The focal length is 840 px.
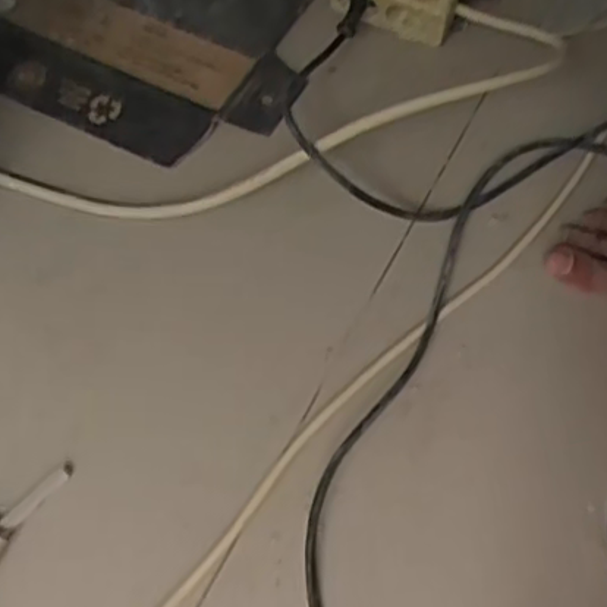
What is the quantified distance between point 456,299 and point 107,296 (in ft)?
0.82

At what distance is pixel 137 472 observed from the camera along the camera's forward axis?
55.4cm

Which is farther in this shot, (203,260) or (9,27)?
(9,27)

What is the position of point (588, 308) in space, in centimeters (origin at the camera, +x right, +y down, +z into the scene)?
(20.7, 0.4, 59.8)

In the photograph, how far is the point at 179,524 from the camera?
545 millimetres

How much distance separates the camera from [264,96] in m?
0.69

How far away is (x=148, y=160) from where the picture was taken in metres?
0.66

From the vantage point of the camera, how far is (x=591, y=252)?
606 millimetres

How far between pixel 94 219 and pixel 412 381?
26.6 cm

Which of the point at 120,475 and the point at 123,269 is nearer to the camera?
the point at 120,475

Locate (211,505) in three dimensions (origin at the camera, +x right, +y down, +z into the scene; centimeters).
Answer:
(-5.8, 12.9, 55.0)

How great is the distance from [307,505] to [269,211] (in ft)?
0.71

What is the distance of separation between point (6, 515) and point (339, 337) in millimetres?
244

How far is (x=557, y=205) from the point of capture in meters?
0.64

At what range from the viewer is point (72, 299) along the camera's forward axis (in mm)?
606

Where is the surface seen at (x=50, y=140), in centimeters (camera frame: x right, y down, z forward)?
(-19.7, -12.8, 66.6)

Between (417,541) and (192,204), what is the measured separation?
288 mm

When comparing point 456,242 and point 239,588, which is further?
point 456,242

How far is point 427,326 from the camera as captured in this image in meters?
0.58

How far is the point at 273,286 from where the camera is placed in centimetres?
61.7

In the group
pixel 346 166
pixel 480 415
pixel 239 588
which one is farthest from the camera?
pixel 346 166

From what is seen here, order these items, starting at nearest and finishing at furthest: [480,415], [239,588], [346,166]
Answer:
[239,588], [480,415], [346,166]

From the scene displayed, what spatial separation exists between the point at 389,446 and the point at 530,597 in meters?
0.13
